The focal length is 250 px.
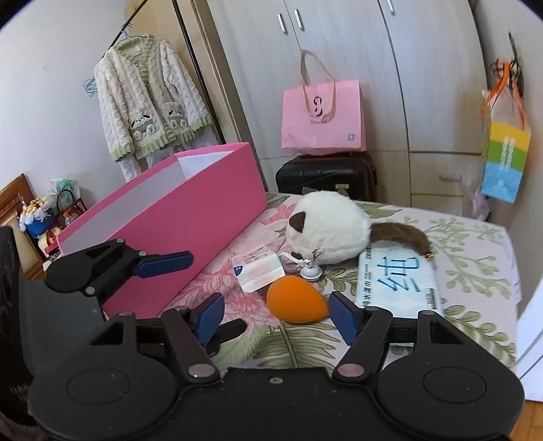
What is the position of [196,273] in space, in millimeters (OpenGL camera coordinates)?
(-99, -42, -305)

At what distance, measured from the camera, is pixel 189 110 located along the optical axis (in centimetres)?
112.4

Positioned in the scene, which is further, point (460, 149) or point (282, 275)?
point (460, 149)

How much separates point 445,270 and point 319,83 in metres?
0.895

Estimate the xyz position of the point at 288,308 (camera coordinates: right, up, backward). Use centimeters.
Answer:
(1.1, -5.7, -20.5)

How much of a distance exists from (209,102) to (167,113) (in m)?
0.366

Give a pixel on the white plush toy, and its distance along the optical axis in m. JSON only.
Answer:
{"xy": [327, 231], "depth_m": 0.228}

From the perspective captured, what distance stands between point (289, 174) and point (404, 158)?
464mm

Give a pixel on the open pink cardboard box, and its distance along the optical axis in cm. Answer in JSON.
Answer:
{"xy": [190, 217], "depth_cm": 28.5}

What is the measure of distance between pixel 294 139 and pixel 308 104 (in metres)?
0.146

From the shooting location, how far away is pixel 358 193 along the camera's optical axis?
0.824 metres

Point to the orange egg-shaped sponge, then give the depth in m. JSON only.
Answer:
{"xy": [295, 302], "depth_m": 0.204}

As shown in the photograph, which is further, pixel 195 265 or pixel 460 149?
pixel 460 149

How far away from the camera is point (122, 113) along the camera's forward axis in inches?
35.61

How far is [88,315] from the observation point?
0.128m

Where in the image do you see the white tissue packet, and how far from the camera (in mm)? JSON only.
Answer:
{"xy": [259, 270], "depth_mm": 219}

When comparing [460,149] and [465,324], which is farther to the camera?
[460,149]

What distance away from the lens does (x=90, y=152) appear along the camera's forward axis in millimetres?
1261

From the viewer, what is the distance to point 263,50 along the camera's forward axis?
0.831 metres

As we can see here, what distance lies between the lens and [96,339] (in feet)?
0.203

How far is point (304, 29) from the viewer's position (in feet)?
2.323
